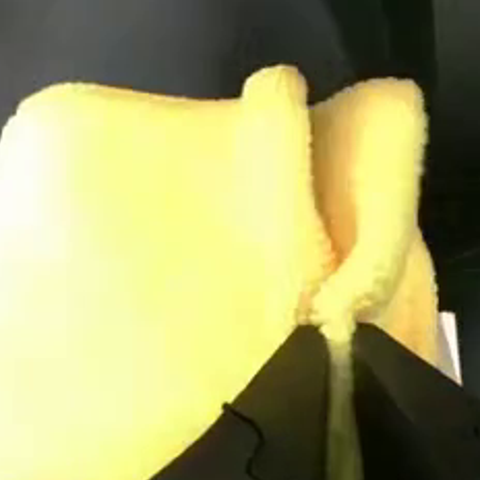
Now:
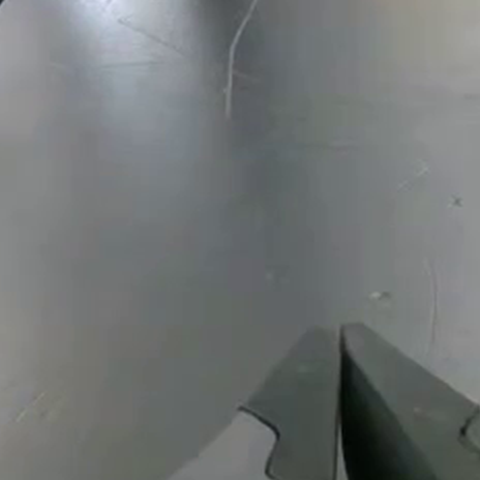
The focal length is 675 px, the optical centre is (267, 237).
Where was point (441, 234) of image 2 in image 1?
hidden
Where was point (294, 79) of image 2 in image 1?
hidden
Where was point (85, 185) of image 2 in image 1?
out of view
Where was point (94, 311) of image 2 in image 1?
out of view
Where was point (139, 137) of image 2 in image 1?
out of view
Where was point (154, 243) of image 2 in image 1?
out of view
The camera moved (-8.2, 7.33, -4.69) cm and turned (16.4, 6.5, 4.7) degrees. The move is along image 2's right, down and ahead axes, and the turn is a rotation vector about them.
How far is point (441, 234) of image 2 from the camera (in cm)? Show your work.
Match in image 1: hidden, so can't triangulate
Depth by eye: about 17.4 cm
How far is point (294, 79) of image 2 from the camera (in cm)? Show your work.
Match in image 1: hidden, so can't triangulate
Depth by eye: about 22.7 cm
